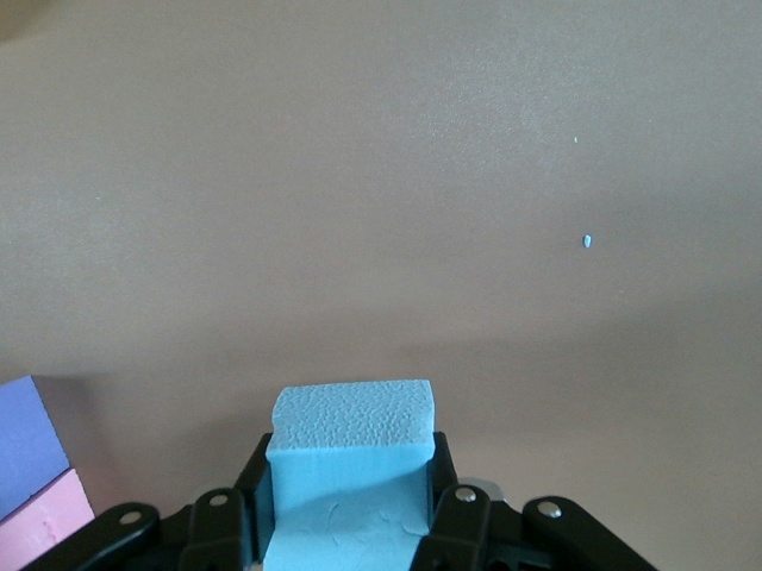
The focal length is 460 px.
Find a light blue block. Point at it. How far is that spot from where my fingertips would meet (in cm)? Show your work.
Where the fingertips would meet: at (353, 454), depth ≈ 16.4 cm
Light blue block: at (350, 449), depth ≈ 13.4 cm
Forward = object depth - fingertip depth = 13.4 - 16.4 = -3.0 cm
Right of the fingertips ≈ 0.1 cm
Down from the fingertips ≈ -1.2 cm
Total distance = sqrt(forward^2 + right^2 + down^2) = sqrt((-3.0)^2 + 0.1^2 + (-1.2)^2) = 3.2 cm
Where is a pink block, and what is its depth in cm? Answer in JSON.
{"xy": [60, 510], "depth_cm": 25.1}
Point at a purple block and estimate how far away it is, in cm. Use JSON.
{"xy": [32, 457], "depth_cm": 24.2}
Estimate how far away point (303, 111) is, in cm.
24.3
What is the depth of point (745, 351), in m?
0.26
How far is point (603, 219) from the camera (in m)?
0.25
